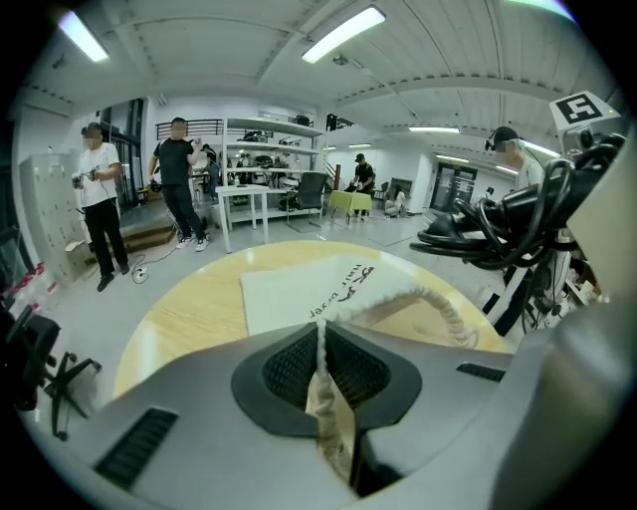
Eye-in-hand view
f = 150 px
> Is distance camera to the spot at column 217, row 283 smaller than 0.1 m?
no
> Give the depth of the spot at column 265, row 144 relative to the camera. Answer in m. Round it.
approx. 2.15 m
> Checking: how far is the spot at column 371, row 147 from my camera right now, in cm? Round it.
approx. 520 cm
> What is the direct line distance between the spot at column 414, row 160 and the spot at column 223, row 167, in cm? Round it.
approx. 595 cm
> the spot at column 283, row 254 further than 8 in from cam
yes
